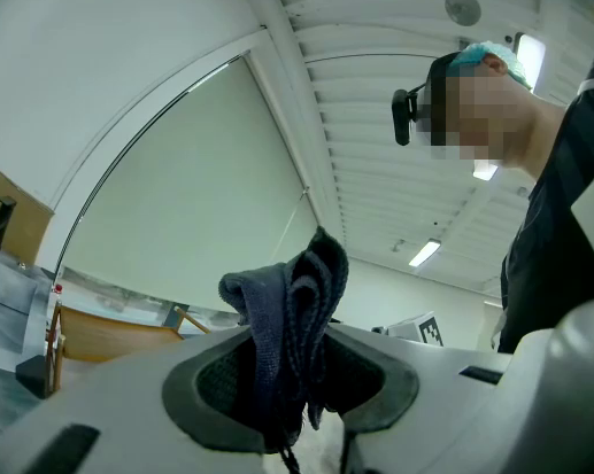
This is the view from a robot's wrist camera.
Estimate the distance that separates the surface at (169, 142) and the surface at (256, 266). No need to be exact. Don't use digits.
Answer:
one hundred forty-one centimetres
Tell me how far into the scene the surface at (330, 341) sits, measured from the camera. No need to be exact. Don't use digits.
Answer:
nine centimetres
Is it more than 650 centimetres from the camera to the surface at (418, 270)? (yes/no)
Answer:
no
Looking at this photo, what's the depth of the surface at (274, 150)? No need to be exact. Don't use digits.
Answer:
one hundred seventy centimetres
